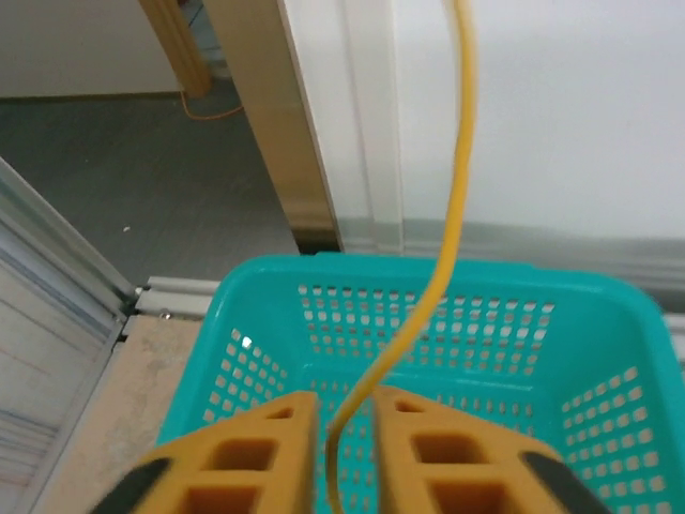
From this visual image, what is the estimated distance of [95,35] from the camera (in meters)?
1.950

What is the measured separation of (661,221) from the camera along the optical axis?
0.323m

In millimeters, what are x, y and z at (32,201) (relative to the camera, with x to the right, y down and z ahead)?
(-247, -42, 334)

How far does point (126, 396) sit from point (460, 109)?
1.178 feet

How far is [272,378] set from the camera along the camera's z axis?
310 millimetres

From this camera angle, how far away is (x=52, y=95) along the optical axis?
7.732 feet

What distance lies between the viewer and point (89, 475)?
331 mm

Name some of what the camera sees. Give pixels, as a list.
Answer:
- yellow cable (458, 193)

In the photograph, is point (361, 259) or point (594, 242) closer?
point (361, 259)

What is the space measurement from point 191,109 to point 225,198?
72.9 centimetres

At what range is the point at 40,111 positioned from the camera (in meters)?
2.359

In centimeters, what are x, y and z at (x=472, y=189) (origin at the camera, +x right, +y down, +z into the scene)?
(11.0, -5.3, 34.0)

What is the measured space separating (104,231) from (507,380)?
177.0 centimetres

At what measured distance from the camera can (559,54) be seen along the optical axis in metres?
0.238

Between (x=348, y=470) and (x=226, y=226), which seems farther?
(x=226, y=226)

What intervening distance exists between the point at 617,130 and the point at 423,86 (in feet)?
0.422

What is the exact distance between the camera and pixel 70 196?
186.2 centimetres

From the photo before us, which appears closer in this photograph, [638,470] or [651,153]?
[638,470]
